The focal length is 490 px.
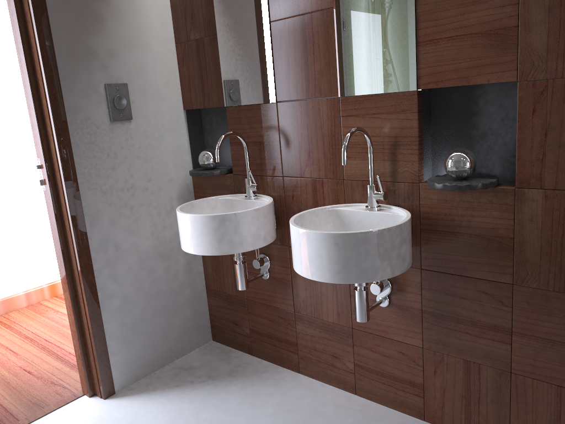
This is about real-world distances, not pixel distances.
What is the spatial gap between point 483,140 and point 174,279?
5.29ft

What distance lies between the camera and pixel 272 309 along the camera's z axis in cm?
236

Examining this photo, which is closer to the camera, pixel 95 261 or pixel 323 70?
pixel 323 70

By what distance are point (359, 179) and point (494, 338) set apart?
28.7 inches

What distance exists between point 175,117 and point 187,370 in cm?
127

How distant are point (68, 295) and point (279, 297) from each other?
0.95m

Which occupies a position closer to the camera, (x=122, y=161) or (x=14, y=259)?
(x=122, y=161)

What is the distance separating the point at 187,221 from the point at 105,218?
47 cm

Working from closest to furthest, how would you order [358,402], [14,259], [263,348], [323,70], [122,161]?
1. [323,70]
2. [358,402]
3. [122,161]
4. [263,348]
5. [14,259]

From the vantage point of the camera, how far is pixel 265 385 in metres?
2.27

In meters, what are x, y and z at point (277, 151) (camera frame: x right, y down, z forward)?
(-0.02, -0.26, 2.12)

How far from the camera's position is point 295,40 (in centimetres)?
193

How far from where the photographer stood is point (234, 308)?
8.37 feet

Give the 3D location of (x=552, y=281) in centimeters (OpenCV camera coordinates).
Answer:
(83, 21, 150)

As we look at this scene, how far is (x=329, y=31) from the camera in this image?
1.82 m

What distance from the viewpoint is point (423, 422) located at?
192cm

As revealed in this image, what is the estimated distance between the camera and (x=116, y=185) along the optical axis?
7.28ft

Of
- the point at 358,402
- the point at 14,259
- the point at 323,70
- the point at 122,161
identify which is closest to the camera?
the point at 323,70

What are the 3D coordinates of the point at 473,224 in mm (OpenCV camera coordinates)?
(635, 41, 1624)

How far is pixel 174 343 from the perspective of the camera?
2.55 meters

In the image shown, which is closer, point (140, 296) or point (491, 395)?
point (491, 395)

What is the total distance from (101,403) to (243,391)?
0.65 m

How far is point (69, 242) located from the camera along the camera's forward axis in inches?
83.8
